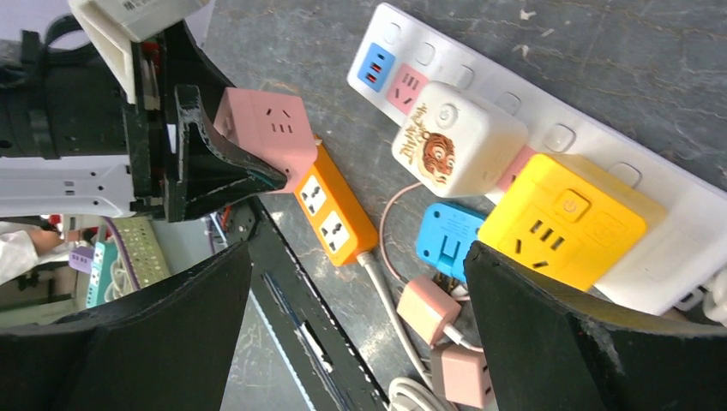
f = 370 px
Question: Horizontally speaking, does the white power strip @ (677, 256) need to move left or right to be in the middle of the image?
Answer: left

Question: To get the pink cube @ (261, 120) over to the white power strip, would it have to go right or left in the image?
Answer: right

Question: From the gripper, is the yellow cube adapter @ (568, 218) toward the right or left edge of the image?
Answer: right

